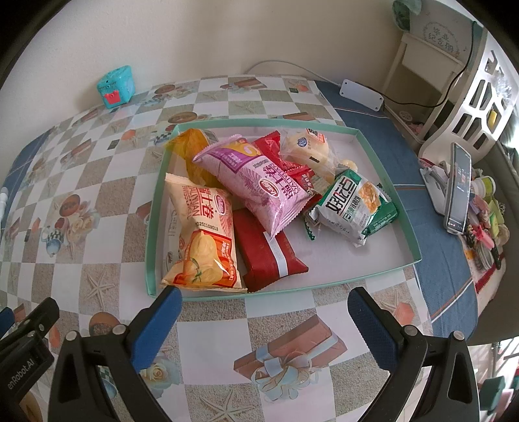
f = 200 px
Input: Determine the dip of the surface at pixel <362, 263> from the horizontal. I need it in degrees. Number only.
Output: 1
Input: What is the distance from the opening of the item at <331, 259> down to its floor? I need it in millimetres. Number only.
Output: 25
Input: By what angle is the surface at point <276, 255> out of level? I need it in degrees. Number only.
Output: 4
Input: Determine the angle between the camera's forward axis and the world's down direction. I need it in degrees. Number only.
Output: 32
